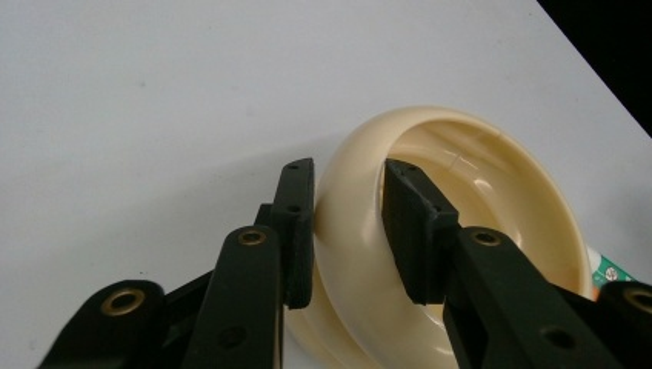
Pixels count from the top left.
Q1. is the surface at (x=22, y=246) closer than 8.3 inches to the camera
A1. Yes

Q2. From the camera, how far is the surface at (x=297, y=23) (inches)?
A2. Maybe 10.3 inches.

Q3. Depth comparison between the surface at (x=366, y=331) and the surface at (x=282, y=100): which is farther?
A3. Looks like the surface at (x=282, y=100).

Q4. Give the depth of the surface at (x=351, y=116) relative to the camera. Give it in inches.
A4. Roughly 9.4 inches from the viewpoint.

Q5. Looking at this photo, what's the depth of the surface at (x=211, y=117) (inches)?
A5. That's 8.0 inches.

